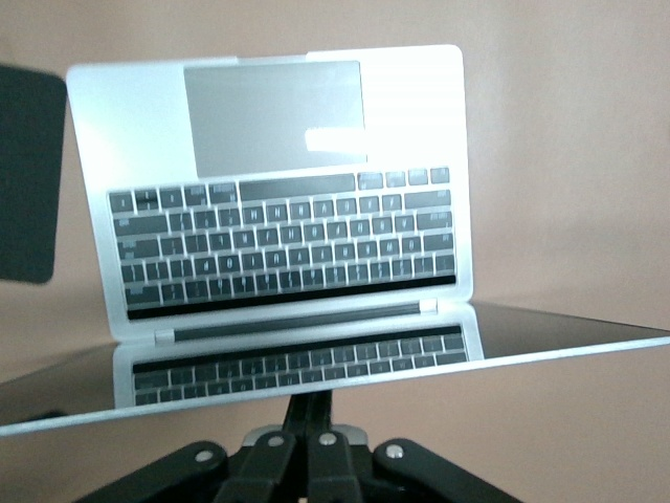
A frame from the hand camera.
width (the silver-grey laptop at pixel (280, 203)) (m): 0.303
